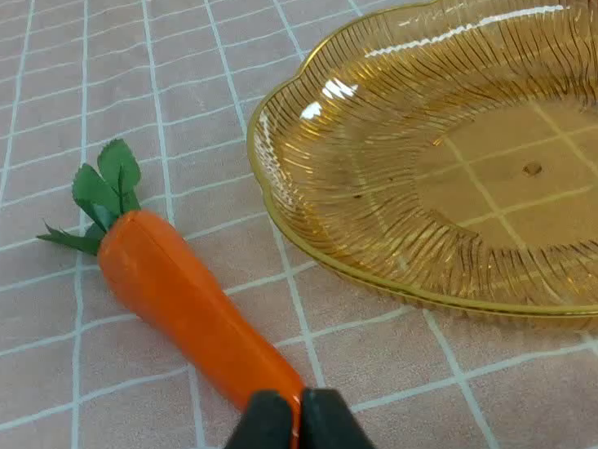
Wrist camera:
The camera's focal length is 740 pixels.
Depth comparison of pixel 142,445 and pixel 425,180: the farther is pixel 425,180.
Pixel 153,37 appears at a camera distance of fifty-three centimetres.
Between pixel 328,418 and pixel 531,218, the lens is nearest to pixel 328,418.
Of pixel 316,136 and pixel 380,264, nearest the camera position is pixel 380,264.
